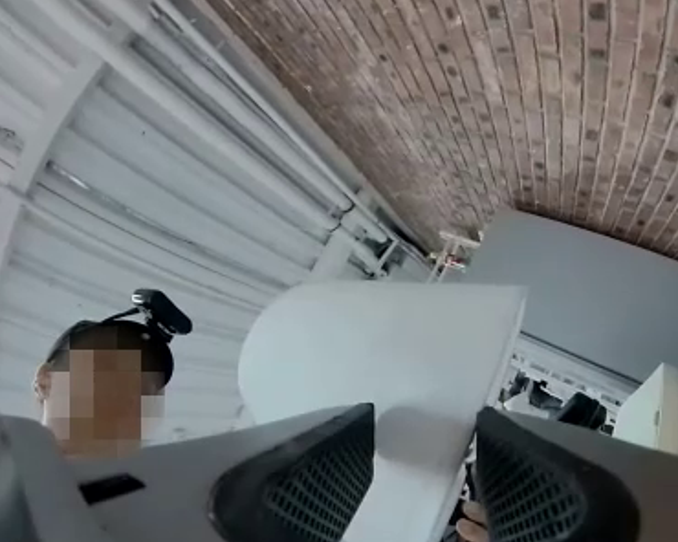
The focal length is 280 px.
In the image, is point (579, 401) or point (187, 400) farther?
point (187, 400)

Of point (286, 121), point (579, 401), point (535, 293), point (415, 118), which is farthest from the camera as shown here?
point (286, 121)

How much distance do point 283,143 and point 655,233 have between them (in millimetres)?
1840

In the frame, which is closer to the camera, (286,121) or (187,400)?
(286,121)

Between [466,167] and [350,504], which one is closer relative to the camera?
[350,504]

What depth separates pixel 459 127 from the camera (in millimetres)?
923

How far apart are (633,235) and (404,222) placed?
6.293 ft

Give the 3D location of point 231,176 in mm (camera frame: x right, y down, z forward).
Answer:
(-734, -619, 1848)

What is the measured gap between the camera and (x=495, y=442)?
0.236 feet

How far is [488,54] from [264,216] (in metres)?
1.81

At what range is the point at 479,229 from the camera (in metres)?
1.65

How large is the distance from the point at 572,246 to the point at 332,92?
1296 millimetres

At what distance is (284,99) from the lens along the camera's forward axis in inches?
58.84

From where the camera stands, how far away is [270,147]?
151.2 cm

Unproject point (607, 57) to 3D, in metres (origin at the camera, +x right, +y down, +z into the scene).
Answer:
(0.558, -0.508, 0.334)

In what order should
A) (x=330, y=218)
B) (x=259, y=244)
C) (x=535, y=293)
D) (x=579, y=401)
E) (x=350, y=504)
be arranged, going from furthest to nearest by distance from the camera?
(x=259, y=244) > (x=330, y=218) > (x=535, y=293) > (x=579, y=401) > (x=350, y=504)

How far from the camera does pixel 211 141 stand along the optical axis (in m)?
1.30

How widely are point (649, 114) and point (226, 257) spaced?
2.31 meters

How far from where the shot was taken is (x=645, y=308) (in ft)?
1.89

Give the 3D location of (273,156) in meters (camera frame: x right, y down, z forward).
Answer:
(-0.398, -0.658, 1.599)

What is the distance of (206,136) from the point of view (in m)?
1.28

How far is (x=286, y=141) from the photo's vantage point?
60.44 inches

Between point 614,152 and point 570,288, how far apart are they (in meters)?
0.52
